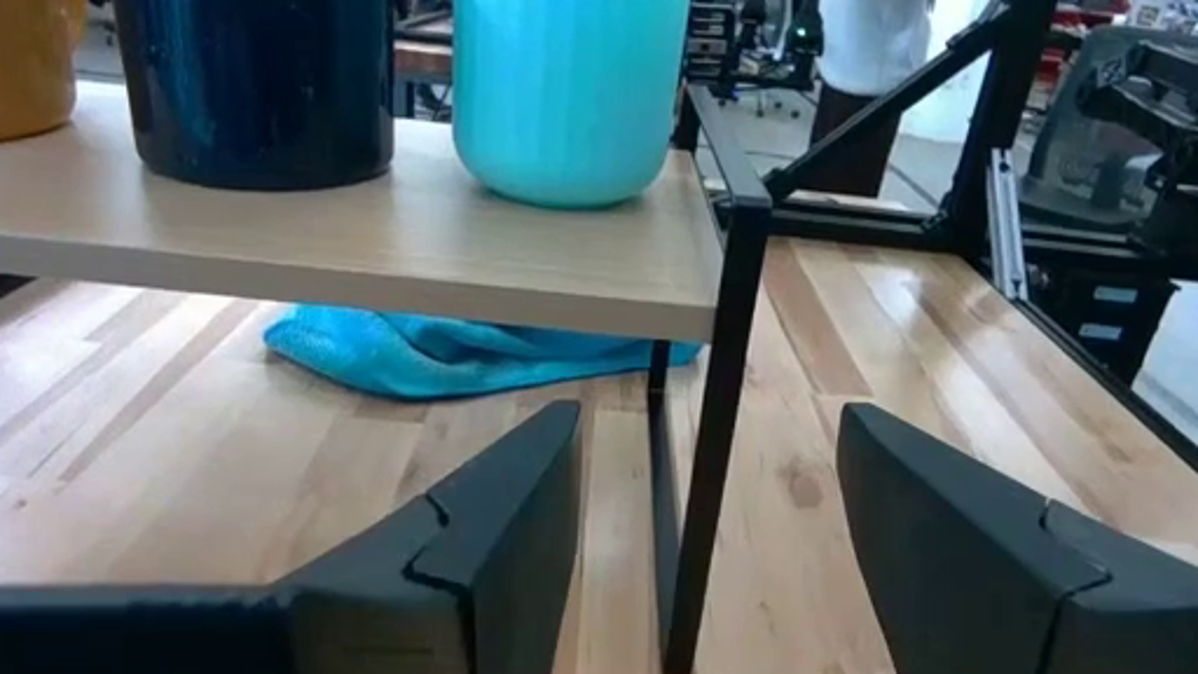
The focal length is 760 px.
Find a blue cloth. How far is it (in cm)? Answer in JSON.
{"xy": [403, 356], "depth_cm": 44.0}
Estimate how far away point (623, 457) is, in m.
0.402
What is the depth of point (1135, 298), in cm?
80.5
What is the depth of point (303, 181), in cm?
26.6
